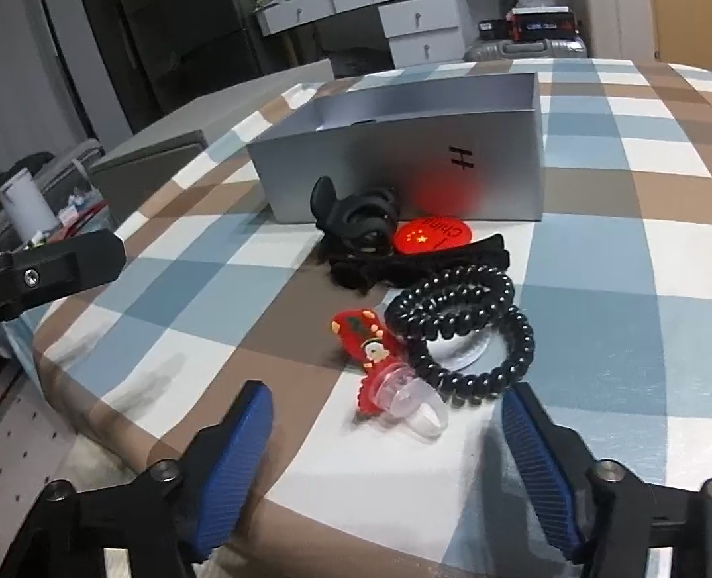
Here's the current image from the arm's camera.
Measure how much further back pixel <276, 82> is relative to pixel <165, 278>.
About 35.2 cm.
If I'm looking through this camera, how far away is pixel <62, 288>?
About 10.8 cm.
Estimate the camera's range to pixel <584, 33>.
About 127.6 cm.
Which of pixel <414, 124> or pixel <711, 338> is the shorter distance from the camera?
Pixel <711, 338>.
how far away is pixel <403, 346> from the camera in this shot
About 15.9 cm.
